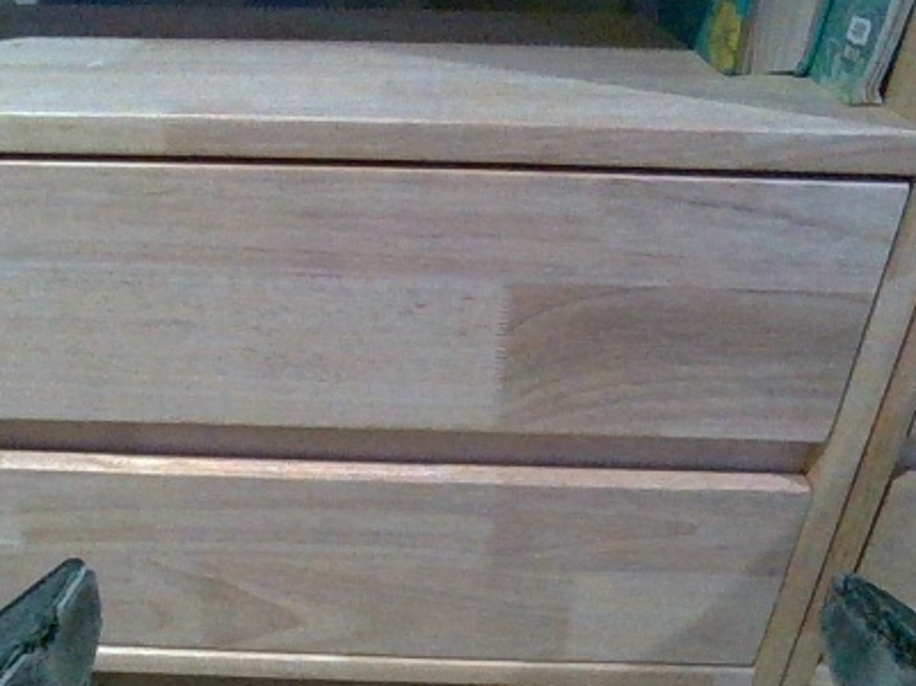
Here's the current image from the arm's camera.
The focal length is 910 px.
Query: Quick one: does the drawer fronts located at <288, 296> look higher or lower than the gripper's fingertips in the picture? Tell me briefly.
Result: The drawer fronts located at <288, 296> is higher in the picture.
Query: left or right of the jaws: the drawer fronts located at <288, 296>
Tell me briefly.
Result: Looks like left.
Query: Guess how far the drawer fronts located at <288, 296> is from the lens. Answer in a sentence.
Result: The camera is 41.3 cm from the drawer fronts located at <288, 296>.
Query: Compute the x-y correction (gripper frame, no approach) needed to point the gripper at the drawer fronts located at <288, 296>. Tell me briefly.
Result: You'd move 4.7 cm left and 9.3 cm down.
